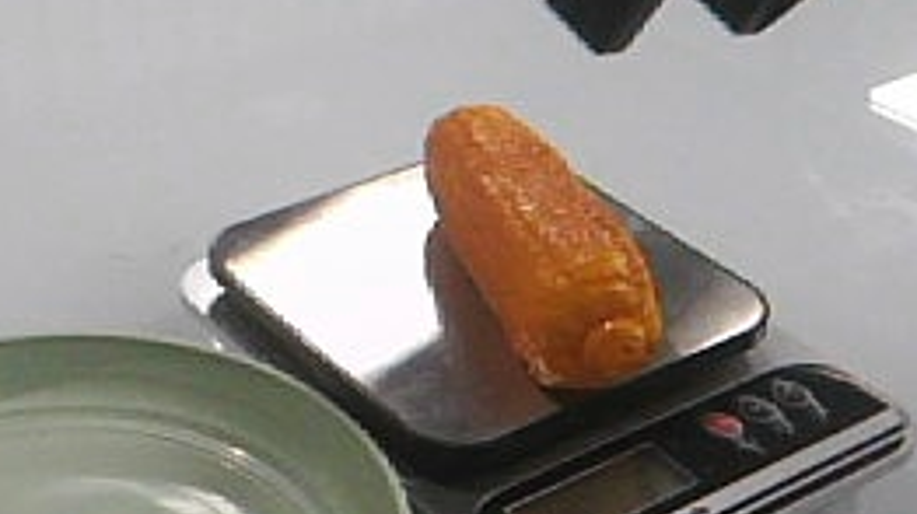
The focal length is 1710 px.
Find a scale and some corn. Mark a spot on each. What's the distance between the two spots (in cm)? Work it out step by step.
Scale: pixel (589, 498), depth ≈ 47.1 cm
Corn: pixel (558, 263), depth ≈ 47.1 cm
Offset in the image plane ≈ 6.5 cm
Depth offset = 47.1 - 47.1 = 0.0 cm
Distance = √(offset in the image plane² + depth offset²) = √(6.5² + 0.0²) = 6.5 cm
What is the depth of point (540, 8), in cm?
80.8
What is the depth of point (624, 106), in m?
0.727
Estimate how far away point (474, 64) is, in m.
0.757
